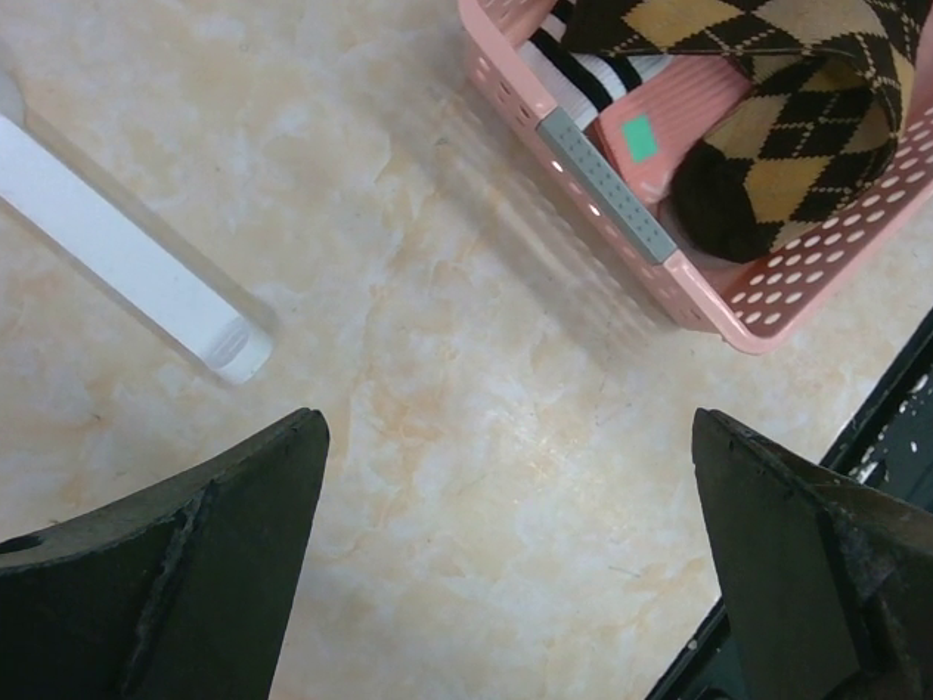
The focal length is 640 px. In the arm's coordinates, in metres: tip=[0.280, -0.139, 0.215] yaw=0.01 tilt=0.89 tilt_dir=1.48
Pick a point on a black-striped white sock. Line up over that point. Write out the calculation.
Black-striped white sock: pixel (586, 80)
Where the gripper would land: (460, 388)
Error right in the picture: about 0.055 m
Error up in the picture: about 0.149 m
Picture right, in the arm's axes = (cos(yaw), sin(yaw)) = (cos(0.01), sin(0.01)) = (1.000, 0.010)
Picture up, in the arm's axes = (-sin(yaw), cos(yaw)) = (-0.010, 1.000)
Move = error right * picture right + error up * picture up = 0.055 * (1.000, 0.010) + 0.149 * (-0.010, 1.000) = (0.054, 0.150) m
Target = tip + move = (0.280, -0.139) + (0.054, 0.150) = (0.334, 0.011) m
Length of the move = sqrt(0.054^2 + 0.150^2) = 0.159 m
Lined up to begin with (within 0.02 m)? 0.159 >= 0.02, so no
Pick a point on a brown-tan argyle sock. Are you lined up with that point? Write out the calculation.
Brown-tan argyle sock: pixel (794, 154)
Where the gripper would land: (460, 388)
Error right in the picture: about 0.155 m
Error up in the picture: about 0.115 m
Picture right, in the arm's axes = (cos(yaw), sin(yaw)) = (cos(0.01), sin(0.01)) = (1.000, 0.010)
Picture up, in the arm's axes = (-sin(yaw), cos(yaw)) = (-0.010, 1.000)
Move = error right * picture right + error up * picture up = 0.155 * (1.000, 0.010) + 0.115 * (-0.010, 1.000) = (0.154, 0.117) m
Target = tip + move = (0.280, -0.139) + (0.154, 0.117) = (0.434, -0.022) m
Length of the move = sqrt(0.154^2 + 0.117^2) = 0.193 m
Lined up (within 0.02 m)? 0.193 >= 0.02, so no
